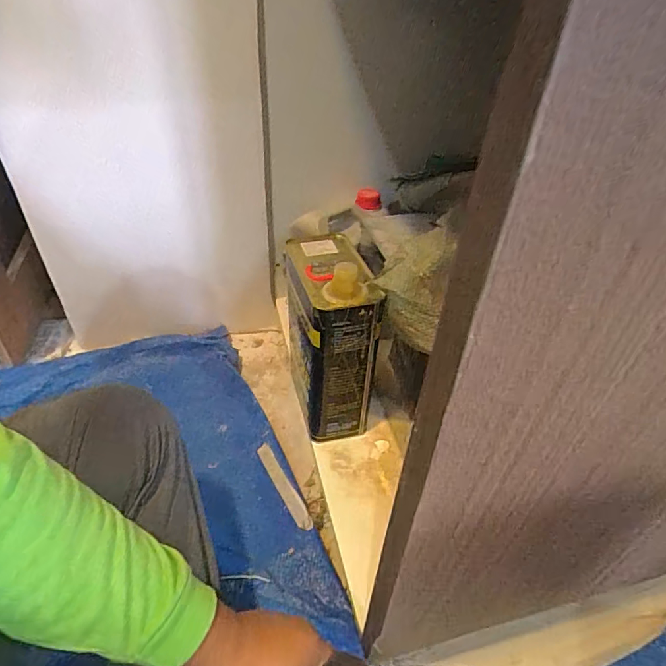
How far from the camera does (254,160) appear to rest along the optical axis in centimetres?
78.7

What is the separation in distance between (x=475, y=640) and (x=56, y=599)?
19.99 inches

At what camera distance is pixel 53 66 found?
0.683 m

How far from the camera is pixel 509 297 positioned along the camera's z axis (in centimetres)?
16.6

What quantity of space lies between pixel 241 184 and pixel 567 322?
746 mm

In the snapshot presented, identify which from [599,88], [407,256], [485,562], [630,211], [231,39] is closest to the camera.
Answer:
[599,88]

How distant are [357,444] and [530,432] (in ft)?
1.408

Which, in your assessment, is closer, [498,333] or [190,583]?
[498,333]

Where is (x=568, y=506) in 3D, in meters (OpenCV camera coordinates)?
(0.168, 0.124, 0.317)

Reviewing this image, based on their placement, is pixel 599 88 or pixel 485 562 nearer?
pixel 599 88

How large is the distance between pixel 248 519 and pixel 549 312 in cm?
59.9

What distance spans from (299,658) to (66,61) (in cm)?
83.4

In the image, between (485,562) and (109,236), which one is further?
(109,236)

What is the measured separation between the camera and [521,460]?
25.5cm

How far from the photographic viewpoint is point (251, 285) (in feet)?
3.137

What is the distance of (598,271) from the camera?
0.559 ft

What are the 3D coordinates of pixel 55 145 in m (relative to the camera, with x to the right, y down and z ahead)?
(-0.476, -0.322, 0.759)

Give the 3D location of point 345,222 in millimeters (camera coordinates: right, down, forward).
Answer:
(20, -182, 728)

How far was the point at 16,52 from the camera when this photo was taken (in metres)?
0.677

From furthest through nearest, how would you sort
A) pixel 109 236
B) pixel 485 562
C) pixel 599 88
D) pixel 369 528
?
pixel 109 236
pixel 369 528
pixel 485 562
pixel 599 88

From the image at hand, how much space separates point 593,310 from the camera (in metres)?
0.185

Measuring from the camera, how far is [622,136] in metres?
0.135

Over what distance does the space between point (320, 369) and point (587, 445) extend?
335 millimetres
